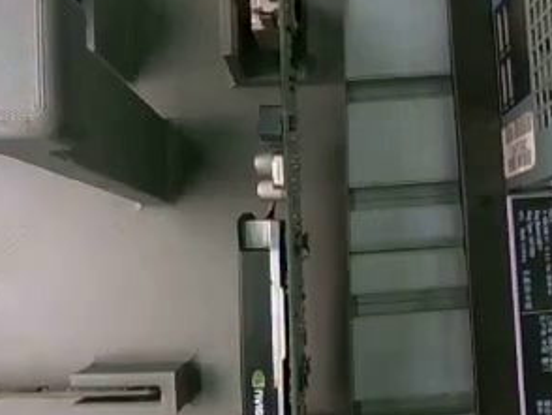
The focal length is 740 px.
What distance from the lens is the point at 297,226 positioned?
21.1 centimetres

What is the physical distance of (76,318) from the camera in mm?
272

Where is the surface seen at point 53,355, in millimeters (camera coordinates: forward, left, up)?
(272, 80, -54)

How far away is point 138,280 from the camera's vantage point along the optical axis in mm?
272

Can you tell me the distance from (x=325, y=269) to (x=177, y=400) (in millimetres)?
70

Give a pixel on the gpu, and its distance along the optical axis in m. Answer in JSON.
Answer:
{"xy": [273, 290], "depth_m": 0.194}

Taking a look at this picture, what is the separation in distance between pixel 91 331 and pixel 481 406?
0.143 meters

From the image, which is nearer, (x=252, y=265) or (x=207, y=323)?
(x=252, y=265)

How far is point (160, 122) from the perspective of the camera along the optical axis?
0.262 m

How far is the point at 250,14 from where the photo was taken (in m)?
0.235

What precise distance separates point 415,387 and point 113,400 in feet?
0.353

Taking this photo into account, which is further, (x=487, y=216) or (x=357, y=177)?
(x=357, y=177)

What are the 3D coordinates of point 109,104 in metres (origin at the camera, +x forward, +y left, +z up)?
(0.179, 0.038, 0.023)

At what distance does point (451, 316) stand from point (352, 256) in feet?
0.141

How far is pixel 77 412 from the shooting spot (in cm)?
26.9

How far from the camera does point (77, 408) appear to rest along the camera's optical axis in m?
0.246

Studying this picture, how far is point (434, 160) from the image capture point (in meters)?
0.271

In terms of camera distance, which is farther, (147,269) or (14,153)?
(147,269)
